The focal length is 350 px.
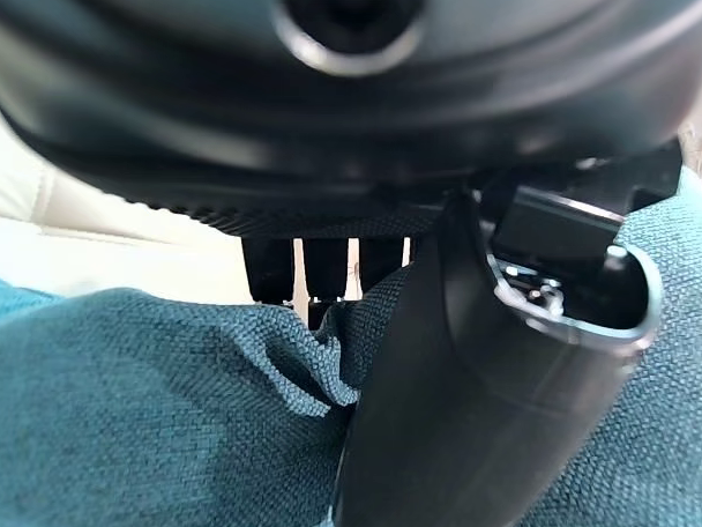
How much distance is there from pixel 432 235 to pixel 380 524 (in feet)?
0.188

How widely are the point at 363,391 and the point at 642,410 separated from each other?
0.212ft

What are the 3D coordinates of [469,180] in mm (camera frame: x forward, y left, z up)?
(60, -20, 14)

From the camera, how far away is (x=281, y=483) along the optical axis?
0.073 meters

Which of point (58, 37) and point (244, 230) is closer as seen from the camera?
point (58, 37)

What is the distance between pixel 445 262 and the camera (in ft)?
0.198

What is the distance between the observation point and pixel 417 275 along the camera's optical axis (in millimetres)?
66

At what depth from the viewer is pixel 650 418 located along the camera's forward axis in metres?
0.076

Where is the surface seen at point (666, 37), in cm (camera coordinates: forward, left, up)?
(4.1, -3.8, 2.7)

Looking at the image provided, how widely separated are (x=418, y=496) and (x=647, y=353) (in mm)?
59

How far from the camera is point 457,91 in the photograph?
4.9 centimetres

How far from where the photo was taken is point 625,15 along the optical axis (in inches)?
1.58

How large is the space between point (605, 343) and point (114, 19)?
7.7 centimetres

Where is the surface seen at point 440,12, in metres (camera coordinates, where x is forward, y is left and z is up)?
(0.043, -0.011, 0.030)

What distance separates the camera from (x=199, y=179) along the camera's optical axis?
5.9cm

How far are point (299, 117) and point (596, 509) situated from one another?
9.6cm

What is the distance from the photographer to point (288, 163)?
5.9 cm

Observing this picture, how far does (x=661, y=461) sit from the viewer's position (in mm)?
75

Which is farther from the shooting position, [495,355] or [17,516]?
[17,516]
